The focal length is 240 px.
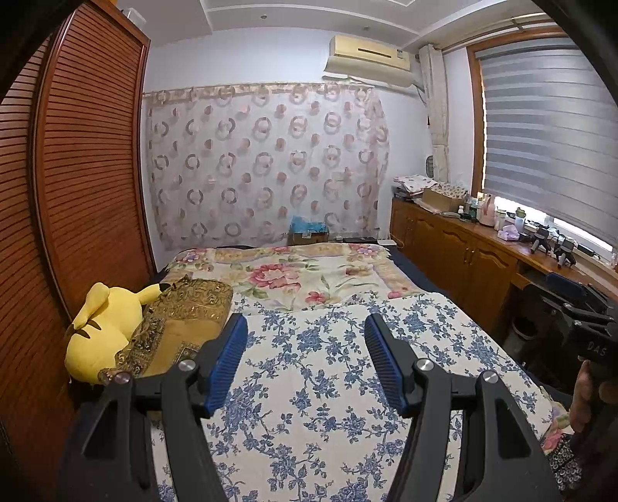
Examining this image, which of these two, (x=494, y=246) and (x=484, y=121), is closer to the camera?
(x=494, y=246)

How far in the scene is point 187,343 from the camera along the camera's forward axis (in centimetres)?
31.6

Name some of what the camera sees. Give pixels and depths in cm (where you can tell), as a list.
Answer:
- gold patterned pillow (181, 324): 35.5 cm
- wooden wardrobe (77, 192)
- pink-flowered blanket (301, 270): 128.3 cm
- wooden sideboard (463, 254): 137.2 cm
- yellow plush toy (101, 328)

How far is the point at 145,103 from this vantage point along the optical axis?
1.467 metres

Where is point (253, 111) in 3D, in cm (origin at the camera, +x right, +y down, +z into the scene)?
(-46.1, -125.6, 174.6)

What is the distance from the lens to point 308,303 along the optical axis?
992 millimetres

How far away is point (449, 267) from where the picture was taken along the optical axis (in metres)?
1.528

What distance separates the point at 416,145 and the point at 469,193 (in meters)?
0.792

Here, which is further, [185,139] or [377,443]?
[185,139]

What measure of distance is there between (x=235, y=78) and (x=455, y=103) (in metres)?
2.013

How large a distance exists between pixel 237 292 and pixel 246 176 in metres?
1.260

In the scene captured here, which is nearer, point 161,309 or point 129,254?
point 161,309

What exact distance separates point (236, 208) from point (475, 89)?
95.30 inches

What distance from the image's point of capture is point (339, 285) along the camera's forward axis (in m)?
1.139

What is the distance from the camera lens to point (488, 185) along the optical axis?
1496 millimetres

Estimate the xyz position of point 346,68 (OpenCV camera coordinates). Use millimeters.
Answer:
(352, -1655, 1587)

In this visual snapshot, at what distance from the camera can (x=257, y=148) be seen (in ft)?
6.200

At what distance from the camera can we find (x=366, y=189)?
2157mm
